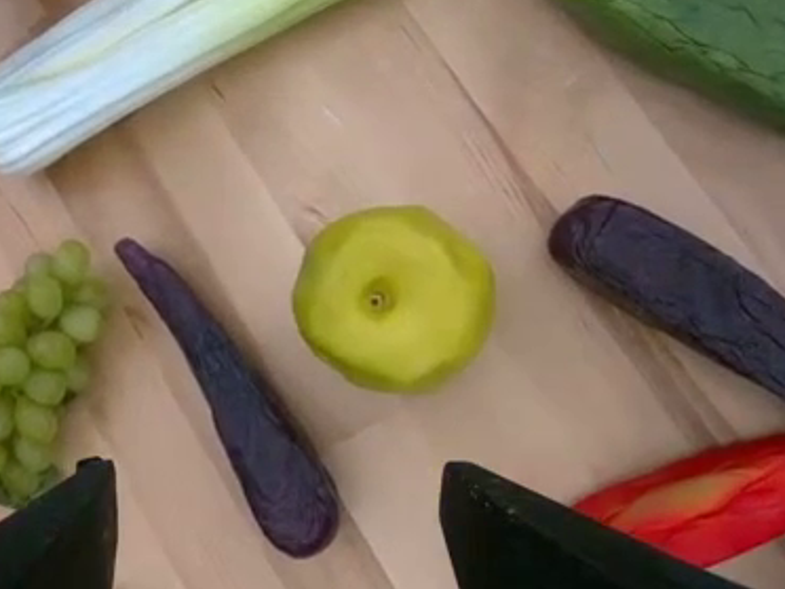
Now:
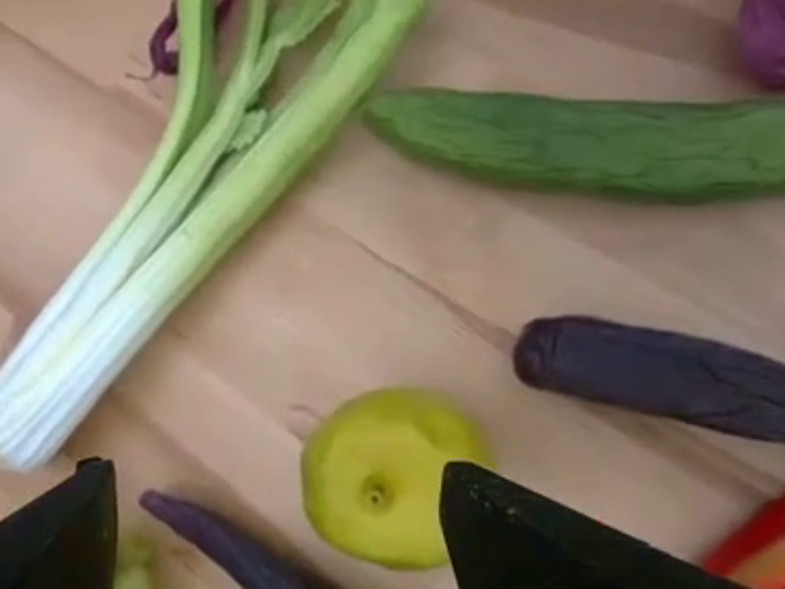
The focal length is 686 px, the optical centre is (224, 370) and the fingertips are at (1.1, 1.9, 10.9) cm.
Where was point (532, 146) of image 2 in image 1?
[684, 8]
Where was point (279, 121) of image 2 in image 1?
out of view
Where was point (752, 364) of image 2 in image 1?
[778, 305]
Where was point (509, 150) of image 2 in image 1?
[656, 3]
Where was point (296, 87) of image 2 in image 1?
out of view
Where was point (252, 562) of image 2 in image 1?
[209, 342]
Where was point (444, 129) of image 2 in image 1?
out of view
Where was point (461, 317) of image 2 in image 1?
[514, 173]
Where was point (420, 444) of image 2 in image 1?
[442, 264]
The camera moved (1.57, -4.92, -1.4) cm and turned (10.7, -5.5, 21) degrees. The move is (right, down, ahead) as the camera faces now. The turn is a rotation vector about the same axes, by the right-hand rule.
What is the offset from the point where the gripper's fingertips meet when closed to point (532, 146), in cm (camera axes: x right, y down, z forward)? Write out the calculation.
In image 1: (684, 8)
Lens distortion: small
With the camera's turn undone = (684, 8) rotated by (-10.7, 5.5, -21) degrees = (597, -1)
Shift in y = -1 - 146 = -147 px
Pixels from centre = -1 - 370 = -371 px
Depth = (focal length * move down - pixels from centre * move ahead) / shift = (686 * (-4.92) - (-371) * (-1.4)) / (-147) = (-3375.12 - 519.4) / (-147) = -3894.52 / (-147) = 26.5 cm
Right of the camera = (x - centre x) * depth / focal length = (532 - 224) * 26.5 / 686 = 11.9 cm
Down from the camera = (y - centre y) * depth / focal length = (146 - 370) * 26.5 / 686 = -8.7 cm
From the fingertips = (right, down, depth) - fingertips = (11.9, -8.7, 26.5) - (1.1, 1.9, 10.9) = (10.8, -10.6, 15.6) cm
Between the fingers? no
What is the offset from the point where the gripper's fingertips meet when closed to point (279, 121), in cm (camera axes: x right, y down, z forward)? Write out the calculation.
In image 1: out of view, so can't triangulate
Estimated depth ≈ 31.0 cm
Right of the camera = (x - centre x) * depth / focal length = (279 - 224) * 31.0 / 686 = 2.5 cm
Down from the camera = (y - centre y) * depth / focal length = (121 - 370) * 31.0 / 686 = -11.3 cm
From the fingertips = (right, down, depth) - fingertips = (2.5, -11.3, 31.0) - (1.1, 1.9, 10.9) = (1.4, -13.2, 20.1) cm
Between the fingers? no
